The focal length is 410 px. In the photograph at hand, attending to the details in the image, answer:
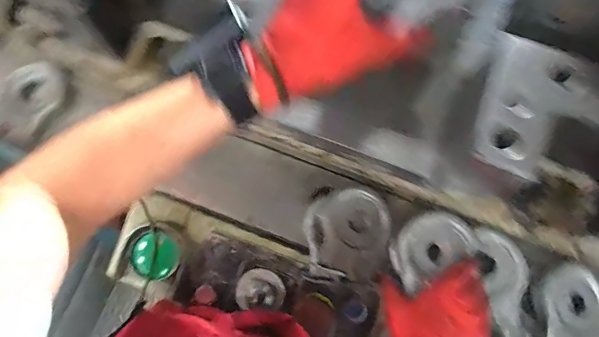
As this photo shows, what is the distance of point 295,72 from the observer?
0.961 feet

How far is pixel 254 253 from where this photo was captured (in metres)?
0.577

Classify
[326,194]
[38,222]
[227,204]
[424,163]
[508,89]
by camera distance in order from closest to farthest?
[38,222] < [508,89] < [424,163] < [326,194] < [227,204]

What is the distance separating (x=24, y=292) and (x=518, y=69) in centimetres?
43.5

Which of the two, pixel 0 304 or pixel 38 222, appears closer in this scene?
pixel 0 304

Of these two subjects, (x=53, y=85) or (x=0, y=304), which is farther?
(x=53, y=85)

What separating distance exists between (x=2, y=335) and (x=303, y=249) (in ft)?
1.259

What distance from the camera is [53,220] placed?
0.265m

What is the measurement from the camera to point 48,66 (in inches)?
22.80

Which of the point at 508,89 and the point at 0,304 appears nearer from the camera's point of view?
the point at 0,304

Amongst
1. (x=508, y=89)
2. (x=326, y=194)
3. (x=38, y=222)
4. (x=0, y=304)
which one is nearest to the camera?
(x=0, y=304)

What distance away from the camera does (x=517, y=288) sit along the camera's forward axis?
530 mm

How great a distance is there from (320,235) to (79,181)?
320 mm

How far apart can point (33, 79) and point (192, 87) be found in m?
0.430

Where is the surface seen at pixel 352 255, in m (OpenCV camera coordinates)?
(0.066, 0.111, 0.530)

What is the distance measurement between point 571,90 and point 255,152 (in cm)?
40.0

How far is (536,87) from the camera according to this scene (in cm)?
39.4

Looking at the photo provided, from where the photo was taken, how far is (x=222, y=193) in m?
0.621

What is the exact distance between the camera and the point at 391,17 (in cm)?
29.0

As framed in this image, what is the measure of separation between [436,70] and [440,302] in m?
0.265

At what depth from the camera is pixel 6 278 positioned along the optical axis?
0.230 m

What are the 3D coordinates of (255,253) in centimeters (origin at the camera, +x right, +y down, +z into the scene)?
(-6.2, 11.9, 57.7)

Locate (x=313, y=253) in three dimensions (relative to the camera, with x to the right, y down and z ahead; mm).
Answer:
(18, 112, 547)
